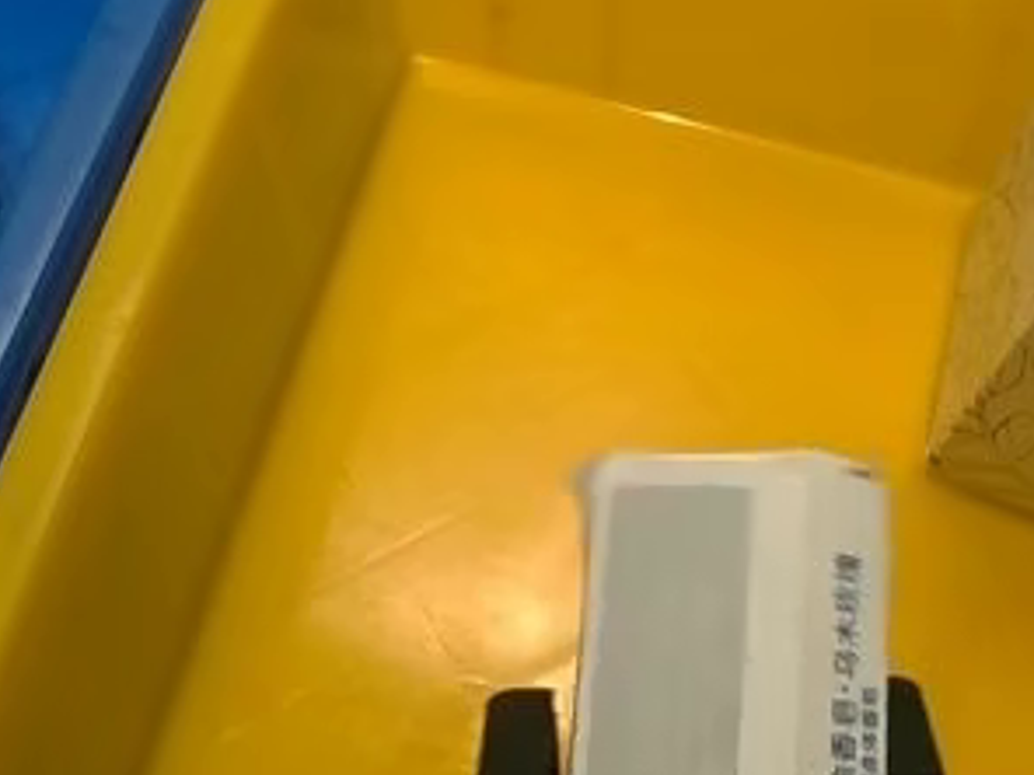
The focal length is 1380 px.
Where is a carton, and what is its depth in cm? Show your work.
Location: (735, 584)
Edge pixels: (574, 740), (884, 744)
Size in pixels = sqrt((884 - 574)^2 + (744 - 740)^2) = 310 px
Actual size ≈ 3.5 cm
Distance from the camera = focal length * actual size / size in pixels = 1380 * 3.5 / 310 = 15.6 cm
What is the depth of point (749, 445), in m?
0.259
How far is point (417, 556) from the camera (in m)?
0.247
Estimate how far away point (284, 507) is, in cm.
24.7
